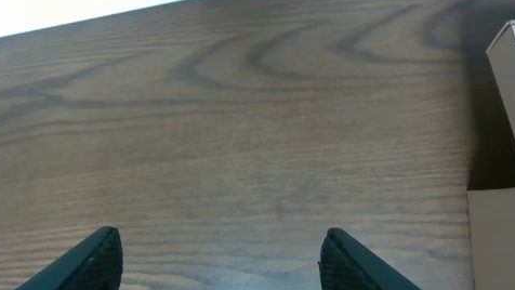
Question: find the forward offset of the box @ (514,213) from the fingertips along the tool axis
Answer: 6.3 inches

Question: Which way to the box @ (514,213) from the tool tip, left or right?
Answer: Right

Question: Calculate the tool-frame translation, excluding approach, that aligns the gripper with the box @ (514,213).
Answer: Right: 9.9 inches; down: 5.0 inches

